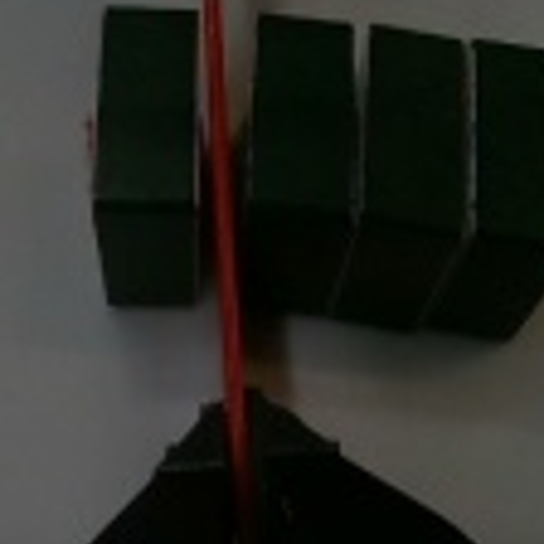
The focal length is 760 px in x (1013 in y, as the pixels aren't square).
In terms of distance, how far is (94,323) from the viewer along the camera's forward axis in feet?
0.554

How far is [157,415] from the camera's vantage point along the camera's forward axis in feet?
0.541

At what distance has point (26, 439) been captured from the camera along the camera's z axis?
0.160m

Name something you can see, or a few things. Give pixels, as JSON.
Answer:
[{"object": "sushi roll", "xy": [332, 177]}]

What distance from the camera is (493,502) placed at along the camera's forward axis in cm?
16.8

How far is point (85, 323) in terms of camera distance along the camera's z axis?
169 millimetres

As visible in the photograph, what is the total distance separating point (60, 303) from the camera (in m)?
0.169
